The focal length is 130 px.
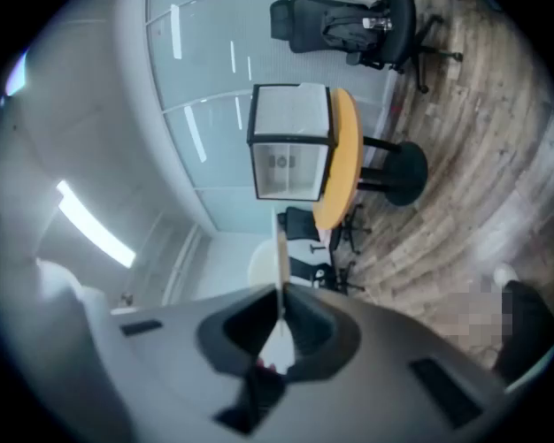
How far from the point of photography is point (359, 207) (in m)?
1.506

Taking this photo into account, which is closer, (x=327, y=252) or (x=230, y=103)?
(x=230, y=103)

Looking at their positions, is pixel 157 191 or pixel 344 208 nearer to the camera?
pixel 344 208

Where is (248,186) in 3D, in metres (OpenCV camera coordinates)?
(-0.380, -0.466, 1.701)

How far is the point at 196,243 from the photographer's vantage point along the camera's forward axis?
239.3 cm

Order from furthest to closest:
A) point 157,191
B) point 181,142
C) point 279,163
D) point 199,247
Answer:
point 199,247
point 157,191
point 181,142
point 279,163

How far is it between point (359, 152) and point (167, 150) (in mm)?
2038

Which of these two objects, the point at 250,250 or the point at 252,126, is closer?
the point at 252,126

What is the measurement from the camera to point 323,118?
561mm

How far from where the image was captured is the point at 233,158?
4.639 feet

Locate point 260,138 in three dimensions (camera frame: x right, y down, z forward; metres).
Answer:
(-0.083, -0.417, 0.600)

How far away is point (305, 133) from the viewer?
57.8cm

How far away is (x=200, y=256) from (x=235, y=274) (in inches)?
35.80

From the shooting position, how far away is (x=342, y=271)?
1842 millimetres

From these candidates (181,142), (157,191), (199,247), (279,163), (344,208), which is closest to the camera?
(344,208)

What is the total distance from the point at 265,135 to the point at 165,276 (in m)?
3.129

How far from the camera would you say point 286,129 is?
58.4 centimetres

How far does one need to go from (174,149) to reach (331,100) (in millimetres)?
1760

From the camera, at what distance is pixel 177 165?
1.483m

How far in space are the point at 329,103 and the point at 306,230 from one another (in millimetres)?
1519

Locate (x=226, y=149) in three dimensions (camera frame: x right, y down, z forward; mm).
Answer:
(-571, -799, 1332)

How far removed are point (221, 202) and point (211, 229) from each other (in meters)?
0.901

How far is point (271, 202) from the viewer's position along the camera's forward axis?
1.882 meters
